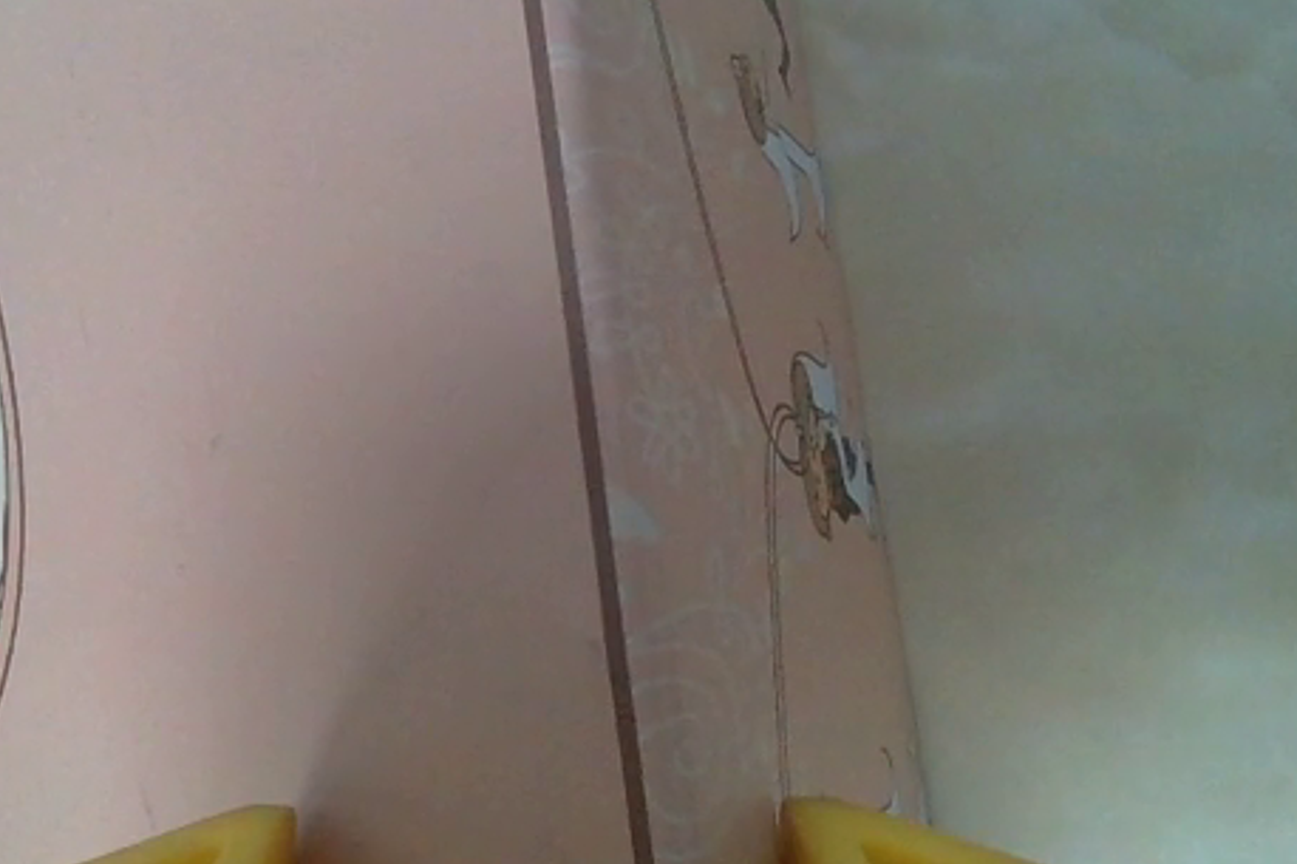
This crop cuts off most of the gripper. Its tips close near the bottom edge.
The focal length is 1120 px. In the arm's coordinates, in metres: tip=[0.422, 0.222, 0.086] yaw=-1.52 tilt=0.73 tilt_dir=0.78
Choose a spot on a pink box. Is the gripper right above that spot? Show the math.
Pink box: at (230, 287)
Going straight down, the gripper lands at: (531, 860)
Error right in the picture ≈ -0.021 m
Error up in the picture ≈ 0.048 m
Picture right, in the arm's axes = (cos(yaw), sin(yaw)) = (cos(-1.52), sin(-1.52)) = (0.051, -0.999)
Picture up, in the arm's axes = (-sin(yaw), cos(yaw)) = (0.999, 0.051)
Move = error right × picture right + error up × picture up = -0.021 × (0.051, -0.999) + 0.048 × (0.999, 0.051) = (0.047, 0.023) m
New position = tip + move = (0.422, 0.222) + (0.047, 0.023) = (0.469, 0.245) m
Distance to move = √(0.047² + 0.023²) = 0.052 m
Lined up (within 0.02 m)? 0.052 ≥ 0.02, so no
